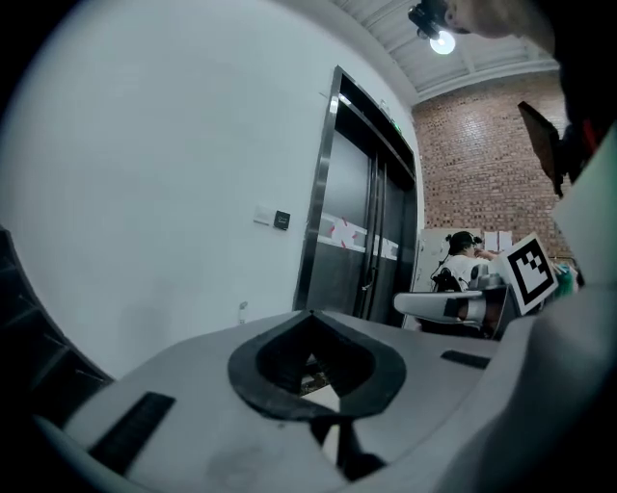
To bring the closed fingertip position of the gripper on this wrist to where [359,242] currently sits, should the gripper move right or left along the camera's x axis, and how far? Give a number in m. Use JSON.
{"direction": "right", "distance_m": 0.518}

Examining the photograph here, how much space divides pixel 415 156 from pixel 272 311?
3702 mm

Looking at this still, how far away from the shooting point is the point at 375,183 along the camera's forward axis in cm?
156.1

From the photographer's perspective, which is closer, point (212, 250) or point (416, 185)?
point (212, 250)

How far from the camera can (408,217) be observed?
85.48 inches

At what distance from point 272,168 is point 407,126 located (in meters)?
3.55

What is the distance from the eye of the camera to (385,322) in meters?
2.01

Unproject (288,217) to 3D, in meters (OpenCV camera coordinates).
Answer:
(-0.112, -0.150, 0.794)

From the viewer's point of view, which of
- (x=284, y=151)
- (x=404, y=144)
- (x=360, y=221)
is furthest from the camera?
(x=404, y=144)

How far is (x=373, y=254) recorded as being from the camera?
5.260 feet

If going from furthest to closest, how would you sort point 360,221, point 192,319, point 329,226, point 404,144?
point 404,144 > point 360,221 > point 329,226 > point 192,319

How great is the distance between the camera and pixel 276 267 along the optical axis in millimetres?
767

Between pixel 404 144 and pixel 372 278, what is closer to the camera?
pixel 372 278

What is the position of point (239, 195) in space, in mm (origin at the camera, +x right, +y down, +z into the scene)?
(-334, -233, 644)

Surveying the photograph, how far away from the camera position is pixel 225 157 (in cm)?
58.6

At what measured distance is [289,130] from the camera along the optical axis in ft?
2.53

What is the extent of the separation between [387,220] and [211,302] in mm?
2084

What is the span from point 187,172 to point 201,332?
0.74 m

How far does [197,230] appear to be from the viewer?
1.782 feet

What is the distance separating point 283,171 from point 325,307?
1.12m

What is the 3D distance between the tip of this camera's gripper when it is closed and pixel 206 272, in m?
0.66

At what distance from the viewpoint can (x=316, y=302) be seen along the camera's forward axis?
3.815 ft

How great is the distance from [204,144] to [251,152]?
23.4cm

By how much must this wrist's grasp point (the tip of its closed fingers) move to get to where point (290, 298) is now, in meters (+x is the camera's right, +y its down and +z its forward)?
(-0.115, 0.265, 0.712)

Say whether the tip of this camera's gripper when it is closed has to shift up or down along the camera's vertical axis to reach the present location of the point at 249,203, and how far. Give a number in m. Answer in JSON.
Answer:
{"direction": "up", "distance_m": 0.253}

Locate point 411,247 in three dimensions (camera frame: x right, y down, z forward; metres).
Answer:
(1.663, 0.063, 2.088)

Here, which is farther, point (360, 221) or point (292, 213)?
point (360, 221)
